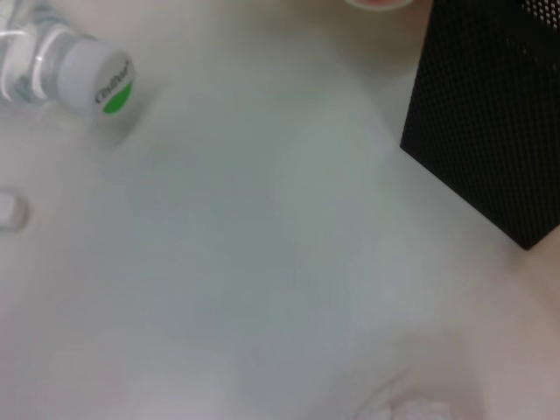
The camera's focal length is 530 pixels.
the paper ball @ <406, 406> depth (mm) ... 208
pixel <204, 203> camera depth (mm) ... 247
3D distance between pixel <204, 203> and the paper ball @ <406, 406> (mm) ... 123
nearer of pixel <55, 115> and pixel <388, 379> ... pixel <388, 379>
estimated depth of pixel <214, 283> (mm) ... 233
